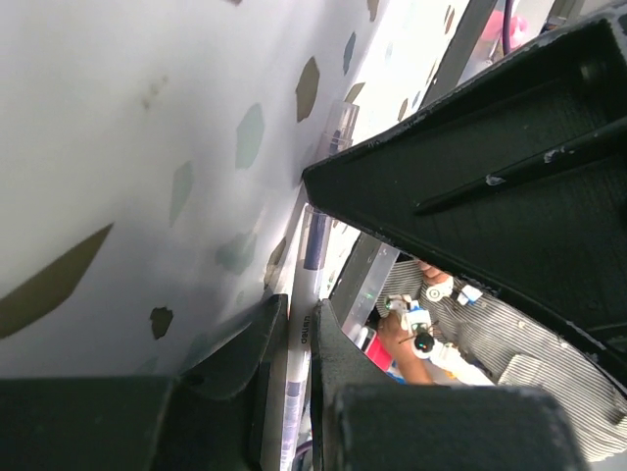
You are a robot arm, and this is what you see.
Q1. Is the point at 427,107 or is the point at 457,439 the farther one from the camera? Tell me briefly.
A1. The point at 427,107 is the more distant one.

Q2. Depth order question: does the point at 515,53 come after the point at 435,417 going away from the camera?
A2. Yep.

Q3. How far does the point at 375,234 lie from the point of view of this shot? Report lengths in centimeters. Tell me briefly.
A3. Its depth is about 10.3 cm.

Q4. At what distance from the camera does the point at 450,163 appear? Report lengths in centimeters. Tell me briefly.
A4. Roughly 9.6 cm from the viewpoint.

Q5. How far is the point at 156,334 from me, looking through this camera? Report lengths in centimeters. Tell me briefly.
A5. The point at 156,334 sits about 8.0 cm away.

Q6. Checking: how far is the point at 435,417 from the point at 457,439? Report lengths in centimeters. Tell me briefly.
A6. Just about 0.2 cm.

